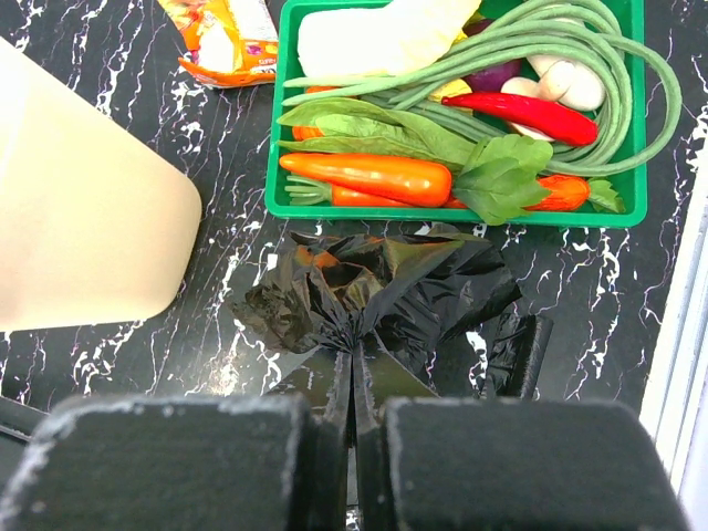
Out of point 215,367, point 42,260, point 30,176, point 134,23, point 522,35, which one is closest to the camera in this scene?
point 30,176

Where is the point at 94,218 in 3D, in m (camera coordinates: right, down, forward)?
(-0.204, -0.040, 0.331)

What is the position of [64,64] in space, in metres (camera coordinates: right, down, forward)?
(-0.392, -0.274, 0.572)

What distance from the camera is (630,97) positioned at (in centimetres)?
40.9

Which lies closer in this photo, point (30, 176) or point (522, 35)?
point (30, 176)

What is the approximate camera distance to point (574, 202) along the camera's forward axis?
42.4 centimetres

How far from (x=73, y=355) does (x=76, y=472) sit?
1.962ft

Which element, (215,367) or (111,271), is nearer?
(111,271)

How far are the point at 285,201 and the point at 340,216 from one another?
0.230 ft

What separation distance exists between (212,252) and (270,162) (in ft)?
0.451

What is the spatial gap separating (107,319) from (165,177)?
0.495 ft

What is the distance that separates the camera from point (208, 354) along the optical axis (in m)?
0.503

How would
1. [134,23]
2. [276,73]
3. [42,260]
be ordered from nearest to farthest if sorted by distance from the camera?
1. [42,260]
2. [276,73]
3. [134,23]

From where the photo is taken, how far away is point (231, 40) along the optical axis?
0.495 meters

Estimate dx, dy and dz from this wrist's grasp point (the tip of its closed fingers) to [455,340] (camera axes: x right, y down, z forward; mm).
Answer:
(107, 57, 323)

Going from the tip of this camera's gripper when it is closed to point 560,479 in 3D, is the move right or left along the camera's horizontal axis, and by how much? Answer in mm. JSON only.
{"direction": "right", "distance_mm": 16}

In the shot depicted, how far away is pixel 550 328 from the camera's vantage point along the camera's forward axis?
1.486 ft

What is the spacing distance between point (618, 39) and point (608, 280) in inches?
9.32

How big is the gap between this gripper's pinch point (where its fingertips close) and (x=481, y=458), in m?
0.118

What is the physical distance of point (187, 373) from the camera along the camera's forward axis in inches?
19.83

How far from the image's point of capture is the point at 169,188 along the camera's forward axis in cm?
43.7

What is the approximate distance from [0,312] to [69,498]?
0.338 m

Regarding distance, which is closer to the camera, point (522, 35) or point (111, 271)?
point (111, 271)

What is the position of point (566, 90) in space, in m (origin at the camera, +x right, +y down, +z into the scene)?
(0.206, -0.178, 0.424)

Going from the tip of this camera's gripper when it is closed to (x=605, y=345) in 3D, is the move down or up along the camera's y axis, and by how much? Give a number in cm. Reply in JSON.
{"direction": "down", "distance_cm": 6.0}

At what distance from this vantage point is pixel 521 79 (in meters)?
0.458

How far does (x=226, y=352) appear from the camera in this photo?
50.1 cm
